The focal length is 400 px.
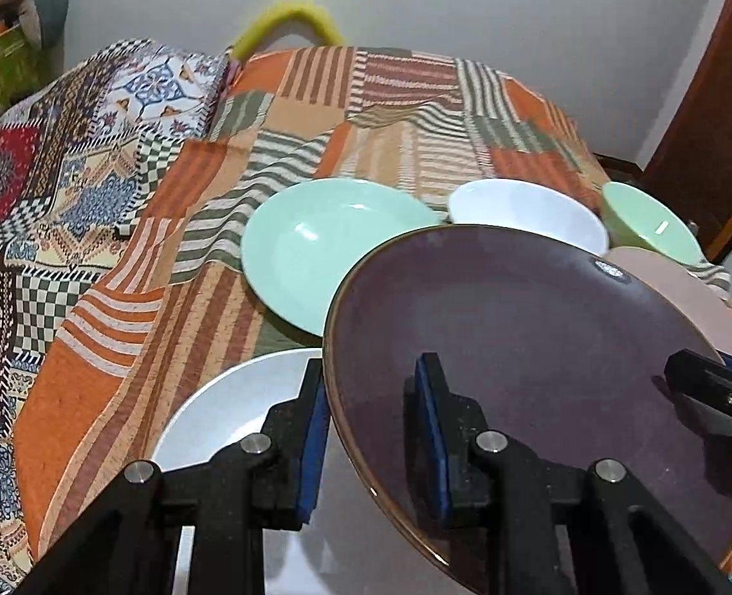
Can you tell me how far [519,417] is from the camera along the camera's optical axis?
0.418 feet

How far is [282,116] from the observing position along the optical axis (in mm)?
526

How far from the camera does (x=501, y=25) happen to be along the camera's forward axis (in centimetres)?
125.5

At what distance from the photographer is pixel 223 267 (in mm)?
296

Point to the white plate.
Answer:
[235,430]

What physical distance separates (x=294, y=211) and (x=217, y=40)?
1.24m

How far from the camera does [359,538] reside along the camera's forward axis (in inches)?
7.21

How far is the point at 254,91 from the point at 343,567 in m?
0.64

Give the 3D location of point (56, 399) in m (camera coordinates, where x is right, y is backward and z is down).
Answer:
(-0.221, -0.213, 0.078)

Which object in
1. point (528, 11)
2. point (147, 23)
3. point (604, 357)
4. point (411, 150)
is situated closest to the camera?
point (604, 357)

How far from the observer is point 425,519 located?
0.271ft

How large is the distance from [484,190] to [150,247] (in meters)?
0.35

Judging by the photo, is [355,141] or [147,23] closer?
[355,141]

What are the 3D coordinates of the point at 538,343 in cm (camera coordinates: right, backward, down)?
(6.9, -14.8, 1.9)

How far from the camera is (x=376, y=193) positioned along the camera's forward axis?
0.37 metres

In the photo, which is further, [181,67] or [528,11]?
[528,11]

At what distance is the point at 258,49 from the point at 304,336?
4.443 feet

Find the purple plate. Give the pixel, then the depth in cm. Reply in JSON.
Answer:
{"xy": [505, 366], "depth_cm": 14.0}

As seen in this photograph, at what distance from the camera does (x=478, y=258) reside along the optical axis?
16.0 cm
